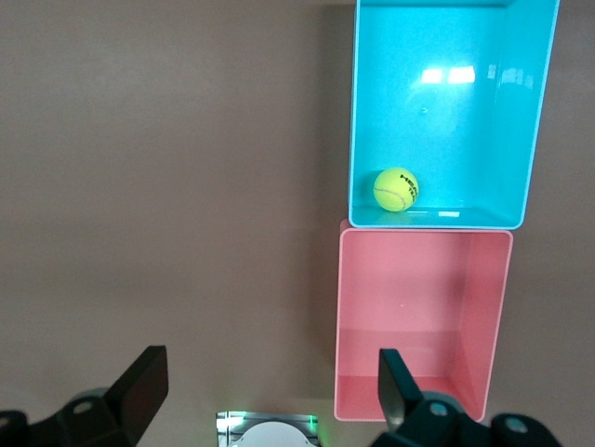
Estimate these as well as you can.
The camera depth at the spot at pixel (142, 379) is 12.7 cm.
The additional distance from the camera to the ball at (395, 189), beyond the spot at pixel (386, 411), is 39.9 cm.
By my estimate, the spot at pixel (113, 142) is 56.7 cm from the camera.
The spot at pixel (214, 408) appears at a camera distance of 68.5 cm.
